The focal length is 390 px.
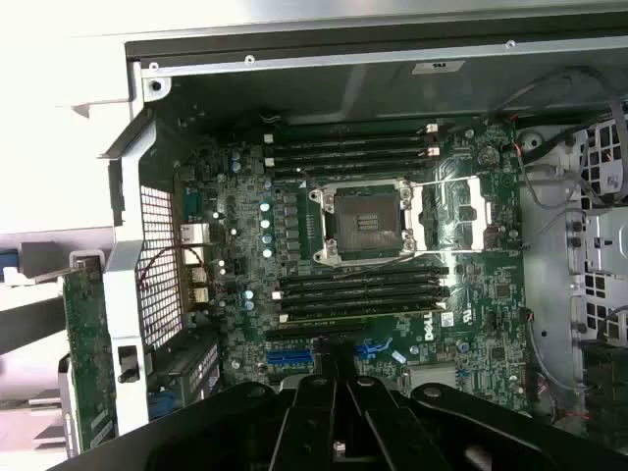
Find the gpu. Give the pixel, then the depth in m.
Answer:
[87, 373], 0.304 m

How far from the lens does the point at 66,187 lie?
36.6 centimetres

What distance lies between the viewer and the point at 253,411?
9.5 cm

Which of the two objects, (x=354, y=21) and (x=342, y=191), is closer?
(x=354, y=21)

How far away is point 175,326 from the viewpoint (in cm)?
29.4

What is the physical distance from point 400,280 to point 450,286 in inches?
1.88

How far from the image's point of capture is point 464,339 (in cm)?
35.7

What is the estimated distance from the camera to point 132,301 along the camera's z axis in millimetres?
201

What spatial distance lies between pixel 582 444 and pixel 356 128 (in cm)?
30.6

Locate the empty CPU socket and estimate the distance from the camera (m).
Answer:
[363,222], 0.350 m

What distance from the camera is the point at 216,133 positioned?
1.138 feet

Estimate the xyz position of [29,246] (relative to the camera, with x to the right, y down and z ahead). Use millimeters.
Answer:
(-246, 6, 332)

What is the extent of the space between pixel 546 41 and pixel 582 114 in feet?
0.657

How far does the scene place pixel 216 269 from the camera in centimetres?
34.7

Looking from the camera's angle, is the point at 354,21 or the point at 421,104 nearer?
the point at 354,21

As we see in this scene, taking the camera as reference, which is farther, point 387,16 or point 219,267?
point 219,267

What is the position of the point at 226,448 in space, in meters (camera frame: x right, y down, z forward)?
(-0.021, 0.050, 0.092)

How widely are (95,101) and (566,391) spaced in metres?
0.445

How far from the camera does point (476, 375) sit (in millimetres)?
358
